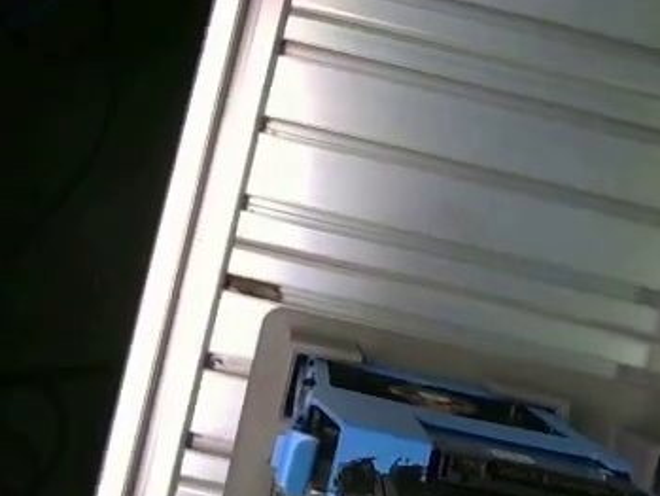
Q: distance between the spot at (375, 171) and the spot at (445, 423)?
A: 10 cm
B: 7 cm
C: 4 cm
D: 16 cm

D

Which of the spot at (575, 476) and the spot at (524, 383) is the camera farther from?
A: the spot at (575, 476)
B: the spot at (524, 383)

B

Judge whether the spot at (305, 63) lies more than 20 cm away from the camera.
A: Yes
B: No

A

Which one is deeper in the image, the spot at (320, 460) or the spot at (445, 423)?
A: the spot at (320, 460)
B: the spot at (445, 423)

B

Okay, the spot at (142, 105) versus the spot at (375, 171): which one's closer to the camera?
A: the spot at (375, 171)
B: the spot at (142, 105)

A

